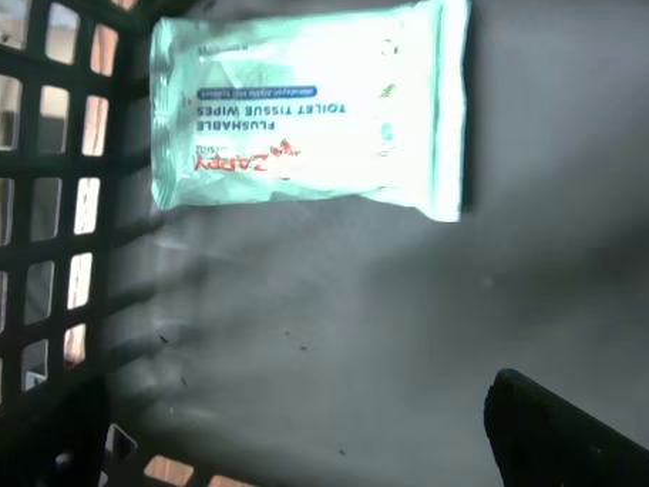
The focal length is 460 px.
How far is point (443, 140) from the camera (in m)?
0.172
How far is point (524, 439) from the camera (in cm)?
7.9
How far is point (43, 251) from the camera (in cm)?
18.7
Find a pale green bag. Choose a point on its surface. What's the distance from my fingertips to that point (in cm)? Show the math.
Where the fingertips would meet: pixel (289, 395), depth: about 9.5 cm
Pale green bag: pixel (308, 107), depth: about 18.0 cm
Ahead = object depth - fingertip depth = 18.0 - 9.5 = 8.5 cm
Right of the fingertips: about 0.6 cm
Down from the fingertips: about -8.2 cm
Distance = sqrt(ahead^2 + right^2 + down^2) = sqrt(8.5^2 + 0.6^2 + (-8.2)^2) = 11.8 cm
